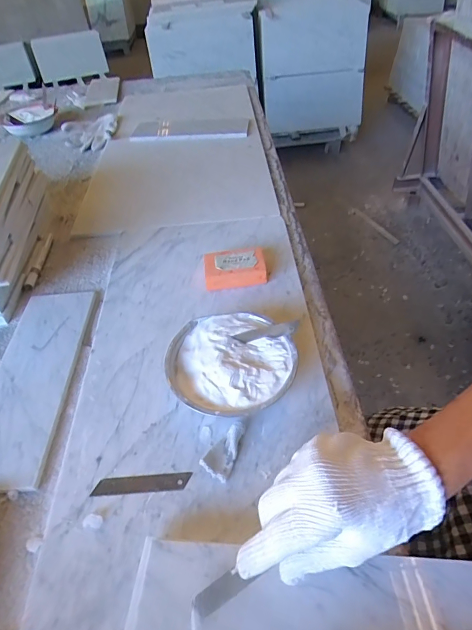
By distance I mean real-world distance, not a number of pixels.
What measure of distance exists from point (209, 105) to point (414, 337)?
1099 millimetres

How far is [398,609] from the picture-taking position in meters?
0.298

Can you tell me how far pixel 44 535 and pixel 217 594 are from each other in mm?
192

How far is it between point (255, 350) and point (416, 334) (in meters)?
1.272

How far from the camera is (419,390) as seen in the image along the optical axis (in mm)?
1396

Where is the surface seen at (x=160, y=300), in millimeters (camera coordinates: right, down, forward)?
(-115, -22, 603)

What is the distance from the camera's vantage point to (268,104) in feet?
8.091

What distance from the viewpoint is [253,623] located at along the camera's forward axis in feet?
0.975

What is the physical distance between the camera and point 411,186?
81.38 inches

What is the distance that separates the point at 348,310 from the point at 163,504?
1.366m

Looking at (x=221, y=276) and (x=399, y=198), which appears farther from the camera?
(x=399, y=198)

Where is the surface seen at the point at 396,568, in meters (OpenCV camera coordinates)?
(0.127, 0.200, 0.313)

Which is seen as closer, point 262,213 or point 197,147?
point 262,213

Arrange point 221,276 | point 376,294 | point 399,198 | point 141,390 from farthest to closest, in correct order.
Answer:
point 399,198 > point 376,294 > point 221,276 > point 141,390

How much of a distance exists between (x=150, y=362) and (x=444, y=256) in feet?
5.801

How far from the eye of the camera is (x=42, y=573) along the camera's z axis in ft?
1.179

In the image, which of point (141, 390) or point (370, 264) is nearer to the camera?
point (141, 390)

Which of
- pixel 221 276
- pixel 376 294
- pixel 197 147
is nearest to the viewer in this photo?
pixel 221 276

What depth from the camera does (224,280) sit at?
1.942 ft

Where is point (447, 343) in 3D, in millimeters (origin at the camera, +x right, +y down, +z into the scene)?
(807, 107, 1512)

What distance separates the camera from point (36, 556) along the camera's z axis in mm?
373

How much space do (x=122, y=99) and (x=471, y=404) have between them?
1.384 meters

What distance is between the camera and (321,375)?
489mm
